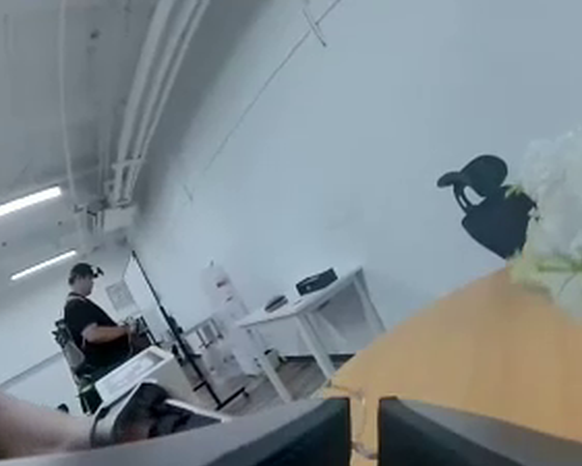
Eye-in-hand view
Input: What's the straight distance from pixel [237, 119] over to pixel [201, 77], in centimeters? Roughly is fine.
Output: 60 centimeters
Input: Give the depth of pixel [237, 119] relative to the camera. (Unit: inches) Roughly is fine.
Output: 94 inches
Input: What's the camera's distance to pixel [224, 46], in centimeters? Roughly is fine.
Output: 226 centimeters
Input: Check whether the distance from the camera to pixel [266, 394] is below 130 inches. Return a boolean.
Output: true
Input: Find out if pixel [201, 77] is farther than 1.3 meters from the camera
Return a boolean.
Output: true
